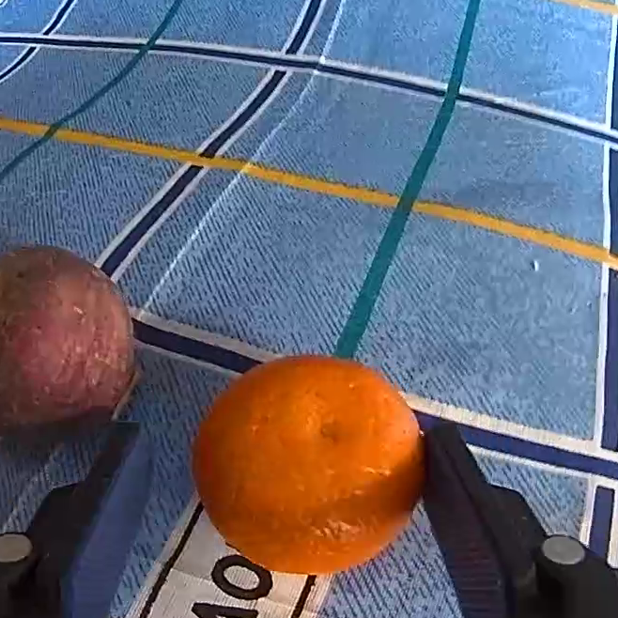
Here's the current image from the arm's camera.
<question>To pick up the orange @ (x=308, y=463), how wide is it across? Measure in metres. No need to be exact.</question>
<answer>About 0.05 m.</answer>
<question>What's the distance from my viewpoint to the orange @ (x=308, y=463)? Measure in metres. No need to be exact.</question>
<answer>About 0.10 m.</answer>
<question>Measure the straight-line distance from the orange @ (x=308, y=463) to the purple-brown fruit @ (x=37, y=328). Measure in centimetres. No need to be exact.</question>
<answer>About 6 cm.</answer>
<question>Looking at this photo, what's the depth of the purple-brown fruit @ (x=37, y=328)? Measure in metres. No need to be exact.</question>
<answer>About 0.12 m.</answer>
